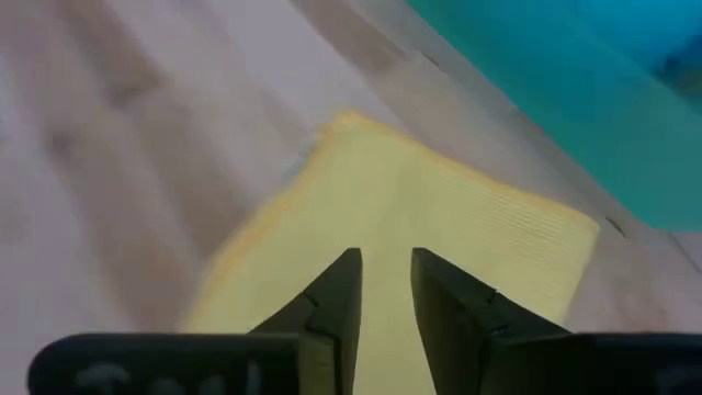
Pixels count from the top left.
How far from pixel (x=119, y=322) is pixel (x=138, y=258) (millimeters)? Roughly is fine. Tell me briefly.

Around 34mm.

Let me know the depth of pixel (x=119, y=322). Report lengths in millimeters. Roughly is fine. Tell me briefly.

Somewhere near 187mm.

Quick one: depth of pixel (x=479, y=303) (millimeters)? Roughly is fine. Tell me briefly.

Close to 69mm.

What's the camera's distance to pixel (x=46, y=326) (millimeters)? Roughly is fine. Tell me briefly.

I'd estimate 190mm.

